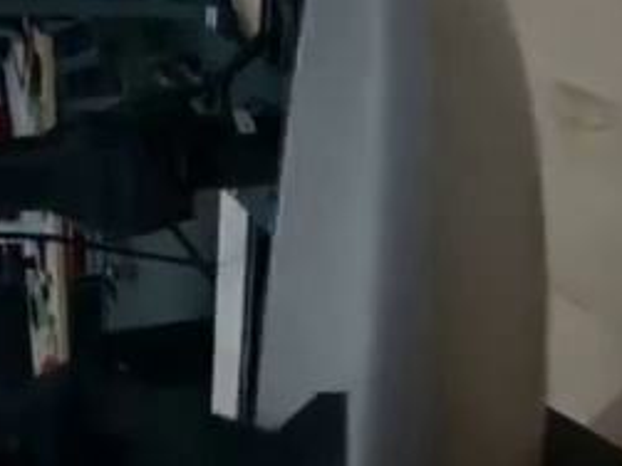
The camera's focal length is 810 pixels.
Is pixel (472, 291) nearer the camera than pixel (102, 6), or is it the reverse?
pixel (472, 291)
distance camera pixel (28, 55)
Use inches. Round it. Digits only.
119
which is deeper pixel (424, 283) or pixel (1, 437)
pixel (1, 437)
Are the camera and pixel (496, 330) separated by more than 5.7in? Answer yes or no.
No.
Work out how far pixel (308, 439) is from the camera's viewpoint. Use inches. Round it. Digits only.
3
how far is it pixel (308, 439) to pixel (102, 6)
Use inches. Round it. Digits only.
118
